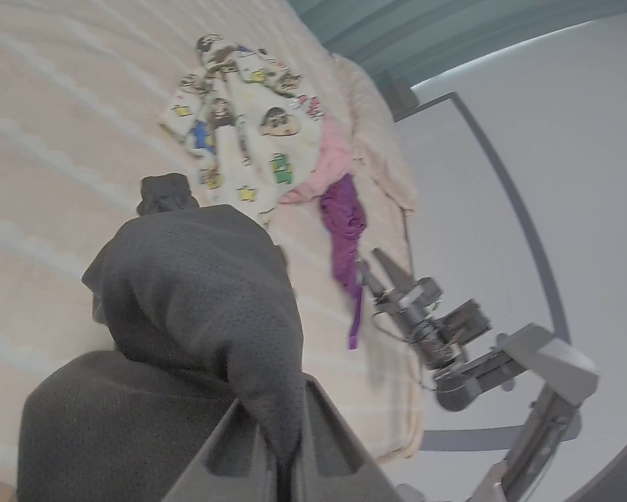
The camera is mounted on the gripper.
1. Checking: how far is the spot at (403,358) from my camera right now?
663 mm
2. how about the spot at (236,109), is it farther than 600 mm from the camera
No
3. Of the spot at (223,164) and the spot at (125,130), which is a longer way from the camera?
The spot at (223,164)
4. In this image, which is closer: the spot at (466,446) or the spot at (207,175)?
The spot at (207,175)
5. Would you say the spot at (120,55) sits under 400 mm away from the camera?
Yes
